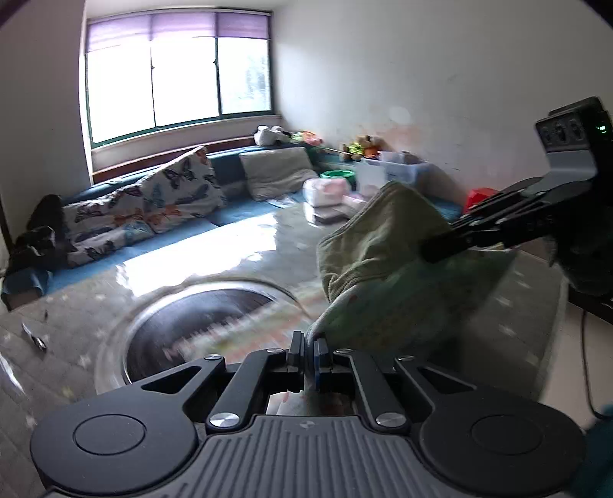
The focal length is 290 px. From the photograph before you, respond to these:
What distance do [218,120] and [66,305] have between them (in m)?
2.631

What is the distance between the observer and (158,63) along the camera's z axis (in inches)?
75.77

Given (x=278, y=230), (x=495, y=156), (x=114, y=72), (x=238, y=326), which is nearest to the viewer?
(x=238, y=326)

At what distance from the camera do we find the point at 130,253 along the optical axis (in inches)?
52.30

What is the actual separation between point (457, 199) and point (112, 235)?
2.244m

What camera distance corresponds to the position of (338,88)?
7.060 ft

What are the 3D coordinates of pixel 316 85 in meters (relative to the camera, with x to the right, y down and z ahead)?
(0.072, -1.755, 2.317)

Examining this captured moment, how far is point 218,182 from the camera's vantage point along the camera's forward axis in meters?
1.989

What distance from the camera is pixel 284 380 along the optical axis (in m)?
0.099

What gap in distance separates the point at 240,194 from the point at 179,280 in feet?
5.779

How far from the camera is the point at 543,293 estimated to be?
0.365 metres

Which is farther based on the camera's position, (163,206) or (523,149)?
(163,206)

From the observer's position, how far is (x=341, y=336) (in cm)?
15.7

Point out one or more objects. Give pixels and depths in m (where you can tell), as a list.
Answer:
- desk [230,244]: 0.577 m
- window [176,77]

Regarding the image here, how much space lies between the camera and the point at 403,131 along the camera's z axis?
73.77 inches

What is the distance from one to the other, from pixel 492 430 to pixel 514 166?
1.900 metres

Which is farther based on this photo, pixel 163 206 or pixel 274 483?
pixel 163 206

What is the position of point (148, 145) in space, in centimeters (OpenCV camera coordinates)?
(-145.6, -111.6, 211.3)
